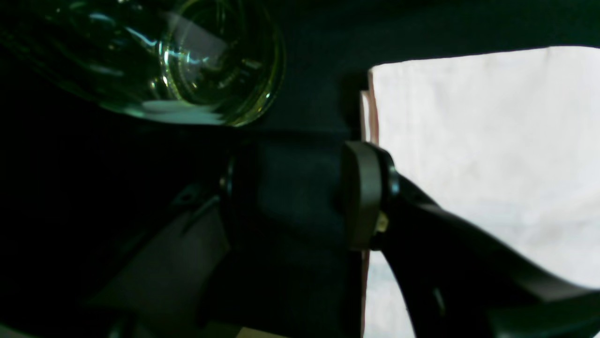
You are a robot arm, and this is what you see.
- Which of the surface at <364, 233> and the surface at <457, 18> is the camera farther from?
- the surface at <457, 18>
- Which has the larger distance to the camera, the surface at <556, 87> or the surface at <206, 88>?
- the surface at <206, 88>
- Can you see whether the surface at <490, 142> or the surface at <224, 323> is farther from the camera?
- the surface at <224, 323>
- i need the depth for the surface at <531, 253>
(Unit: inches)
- roughly 6.4 inches
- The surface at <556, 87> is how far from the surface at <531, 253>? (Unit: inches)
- roughly 4.1 inches
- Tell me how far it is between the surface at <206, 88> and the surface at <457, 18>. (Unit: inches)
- roughly 6.8 inches
